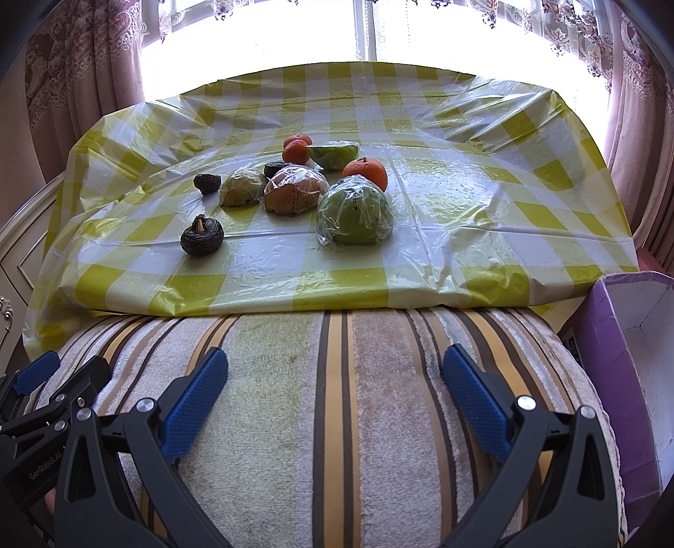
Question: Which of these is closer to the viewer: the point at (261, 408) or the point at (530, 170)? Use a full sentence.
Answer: The nearer to the camera, of the point at (261, 408) and the point at (530, 170), is the point at (261, 408).

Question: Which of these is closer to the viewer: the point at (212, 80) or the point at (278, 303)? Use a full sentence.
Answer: The nearer to the camera, of the point at (212, 80) and the point at (278, 303), is the point at (278, 303).

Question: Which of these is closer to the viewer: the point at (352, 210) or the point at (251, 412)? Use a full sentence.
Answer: The nearer to the camera, of the point at (352, 210) and the point at (251, 412), is the point at (251, 412).

